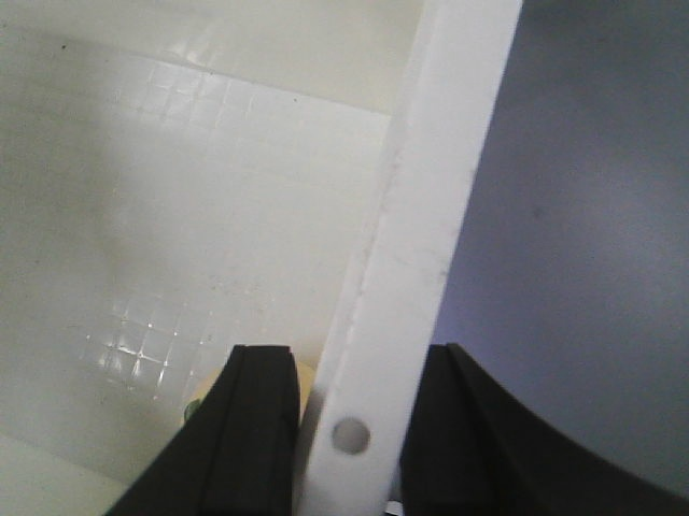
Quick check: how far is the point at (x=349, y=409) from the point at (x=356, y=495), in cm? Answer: 1.2 centimetres
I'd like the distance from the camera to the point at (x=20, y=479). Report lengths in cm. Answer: 30.9 centimetres
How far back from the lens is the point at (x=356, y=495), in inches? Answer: 3.1 inches
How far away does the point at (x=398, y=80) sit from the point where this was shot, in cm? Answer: 26.9 centimetres
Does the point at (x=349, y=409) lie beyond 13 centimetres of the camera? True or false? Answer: false
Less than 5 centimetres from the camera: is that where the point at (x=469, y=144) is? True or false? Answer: false
